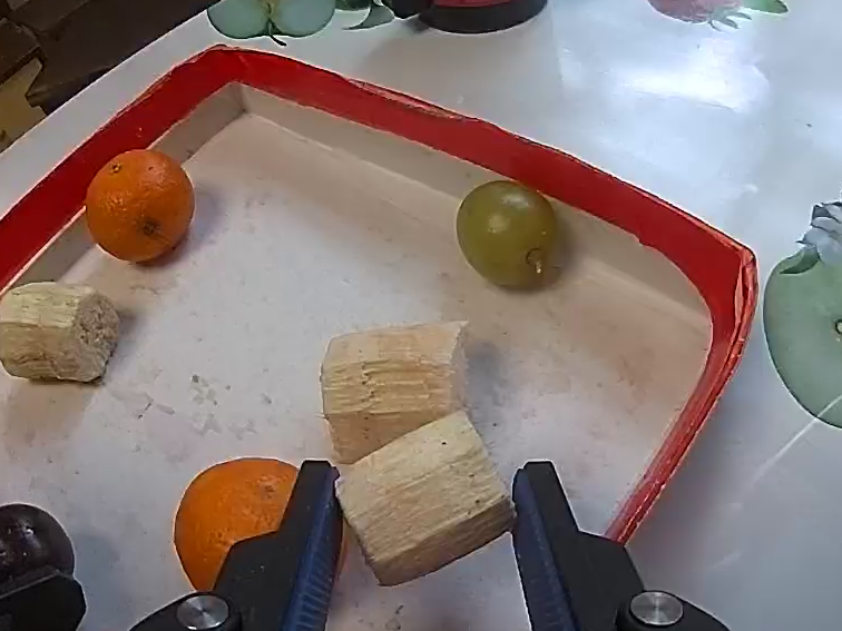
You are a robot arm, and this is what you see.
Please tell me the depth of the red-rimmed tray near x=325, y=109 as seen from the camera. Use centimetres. 21.5 cm.
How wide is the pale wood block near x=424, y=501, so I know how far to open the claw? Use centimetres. 2.5 cm.
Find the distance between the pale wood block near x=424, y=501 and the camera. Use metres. 0.109 m.
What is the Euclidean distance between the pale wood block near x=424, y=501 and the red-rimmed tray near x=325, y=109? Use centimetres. 14.6 cm.
